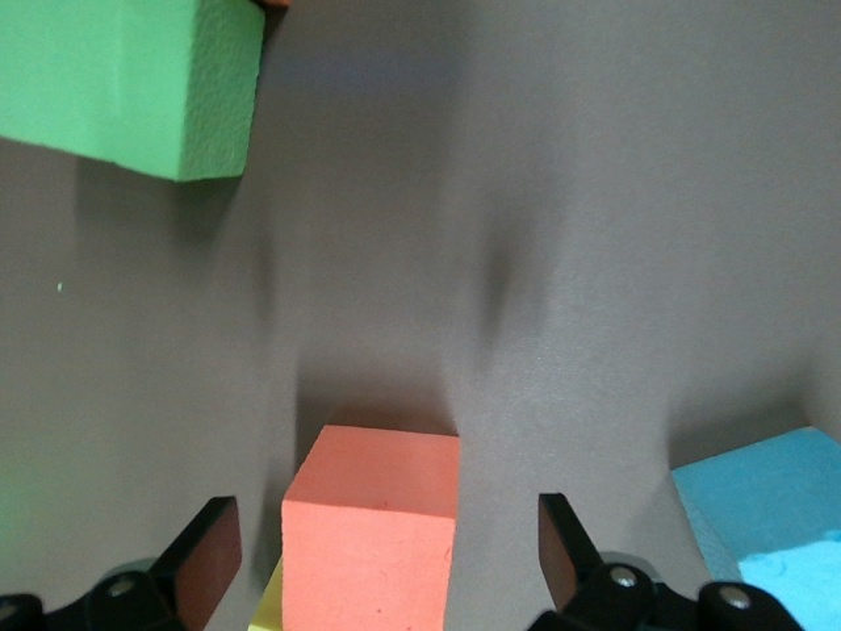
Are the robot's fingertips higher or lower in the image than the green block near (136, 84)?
lower
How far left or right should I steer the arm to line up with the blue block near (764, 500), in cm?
right 13.7 cm
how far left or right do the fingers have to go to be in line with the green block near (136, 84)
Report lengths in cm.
left 7.1 cm
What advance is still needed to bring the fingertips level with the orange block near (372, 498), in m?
0.015 m
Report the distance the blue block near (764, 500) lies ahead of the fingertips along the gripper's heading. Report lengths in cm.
2.1 cm
